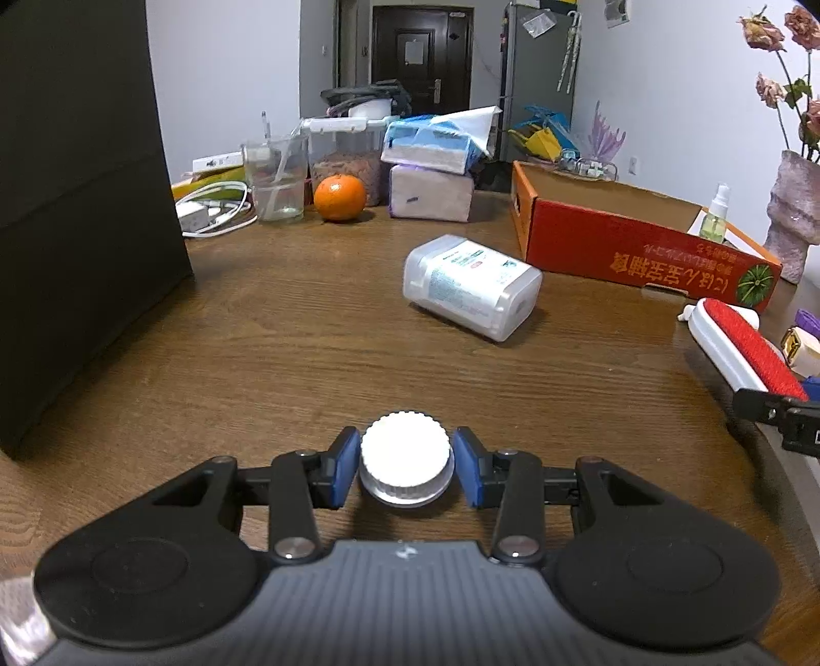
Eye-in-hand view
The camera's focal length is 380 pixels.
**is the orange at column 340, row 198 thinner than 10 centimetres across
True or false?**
true

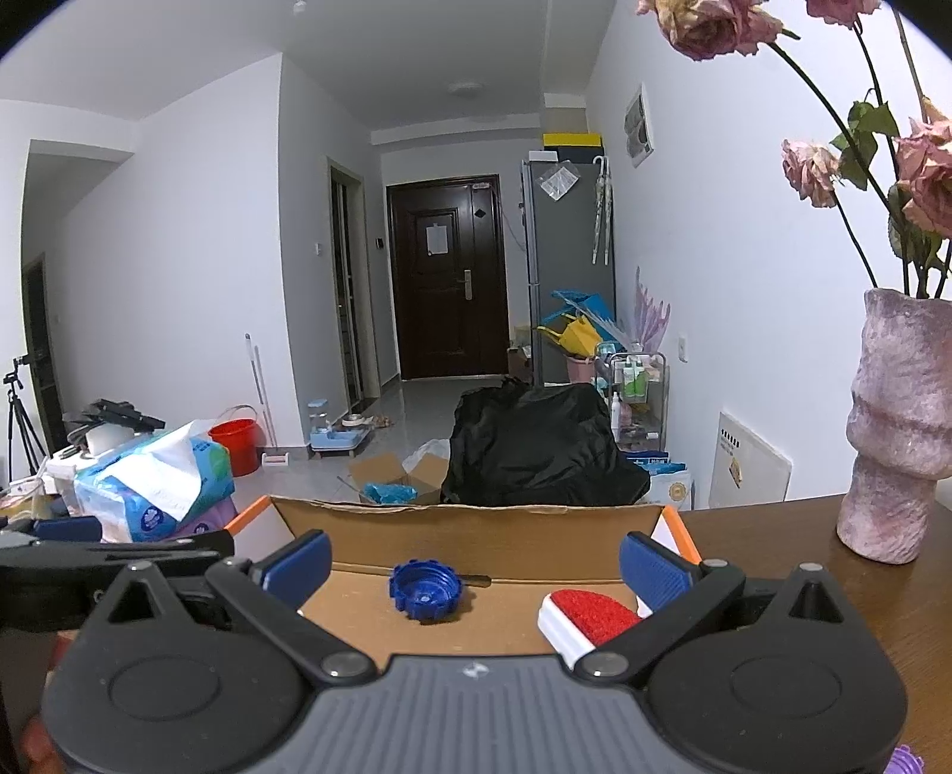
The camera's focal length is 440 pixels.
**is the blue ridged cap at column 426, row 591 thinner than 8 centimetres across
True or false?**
true

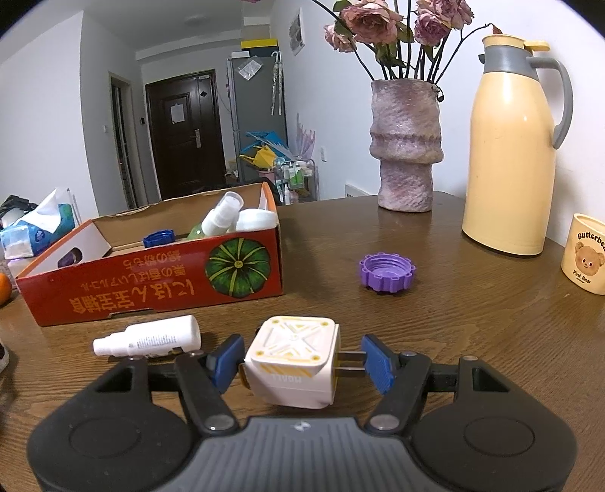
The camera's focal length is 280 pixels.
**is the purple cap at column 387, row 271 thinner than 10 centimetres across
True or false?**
true

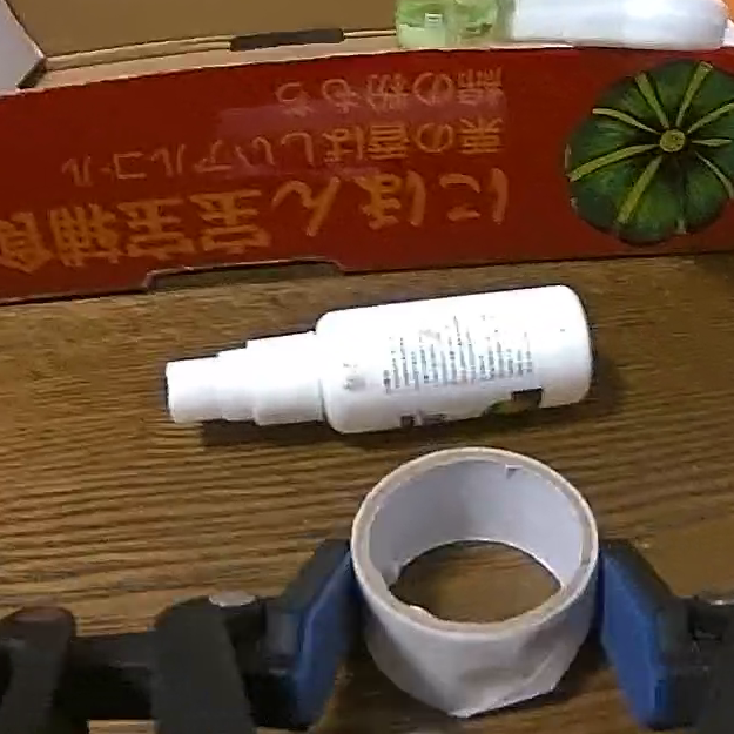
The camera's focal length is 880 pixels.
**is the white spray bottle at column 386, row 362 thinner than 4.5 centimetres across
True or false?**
true

